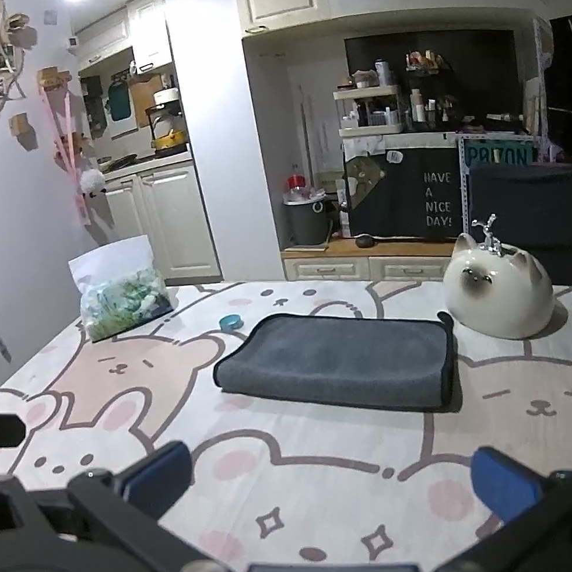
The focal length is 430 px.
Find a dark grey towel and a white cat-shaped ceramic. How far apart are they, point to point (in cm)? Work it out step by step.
Dark grey towel: pixel (302, 358), depth ≈ 58.4 cm
White cat-shaped ceramic: pixel (496, 287), depth ≈ 55.2 cm
Difference across the image ≈ 27.9 cm
Depth difference = 58.4 − 55.2 = 3.2 cm
Total distance = √(difference across the image² + depth difference²) = √(27.9² + 3.2²) = 28.1 cm
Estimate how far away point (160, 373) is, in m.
0.623
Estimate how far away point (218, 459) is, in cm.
46.2
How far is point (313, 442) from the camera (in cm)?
46.7
